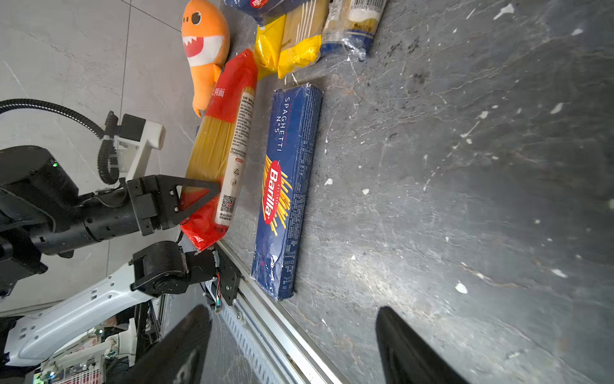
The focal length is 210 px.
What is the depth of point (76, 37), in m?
0.472
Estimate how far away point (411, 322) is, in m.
0.198
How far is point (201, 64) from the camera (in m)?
0.465
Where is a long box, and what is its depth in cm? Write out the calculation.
Pixel: (295, 114)
Opposite edges: (268, 293), (299, 86)
Span in the image = sqrt((299 - 268)**2 + (293 - 86)**2) = 209 px
Real span ~ 26.4 cm
Distance = focal length * real span / span in the image = 210 * 26.4 / 209 = 26.5 cm
